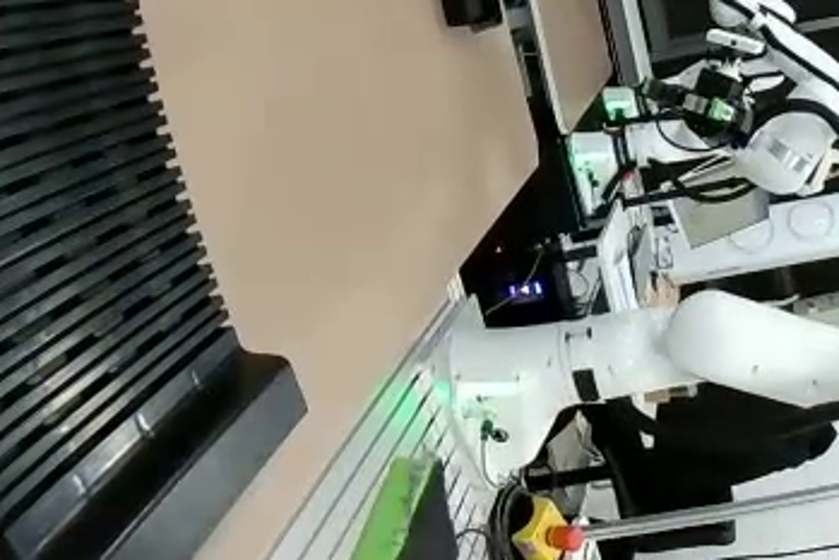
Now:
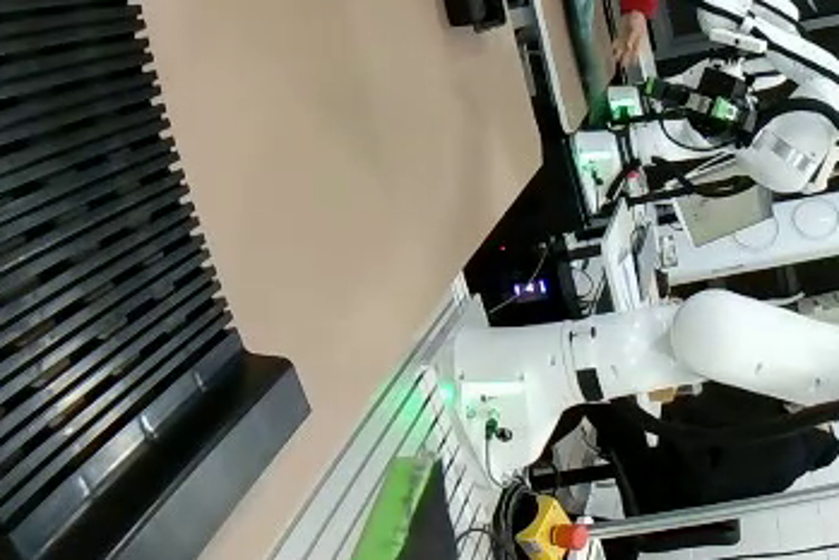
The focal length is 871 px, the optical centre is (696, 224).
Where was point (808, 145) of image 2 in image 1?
[805, 146]
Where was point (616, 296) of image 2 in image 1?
[612, 297]
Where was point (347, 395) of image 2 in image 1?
[343, 395]
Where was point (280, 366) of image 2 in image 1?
[276, 364]
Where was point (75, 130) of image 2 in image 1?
[72, 126]
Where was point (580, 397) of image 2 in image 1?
[576, 398]
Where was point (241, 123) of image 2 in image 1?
[239, 121]
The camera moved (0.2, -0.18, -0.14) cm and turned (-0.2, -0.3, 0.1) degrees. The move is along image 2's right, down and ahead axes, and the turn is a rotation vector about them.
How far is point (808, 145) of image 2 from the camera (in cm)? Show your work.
In image 1: (805, 146)
Lens distortion: small
Without the rotation = (805, 146) rotated by (0.2, 0.3, -0.1) degrees = (810, 143)
Shift in x = 810 - 808 = 2 px, too small to triangulate
Estimated depth ≈ 120.2 cm
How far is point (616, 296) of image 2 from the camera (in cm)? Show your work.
In image 1: (612, 297)
Lens distortion: small
Without the rotation = (612, 297) rotated by (0.2, 0.3, -0.1) degrees = (617, 294)
Shift in y = 294 - 296 = -2 px, too small to triangulate
Estimated depth ≈ 224.8 cm
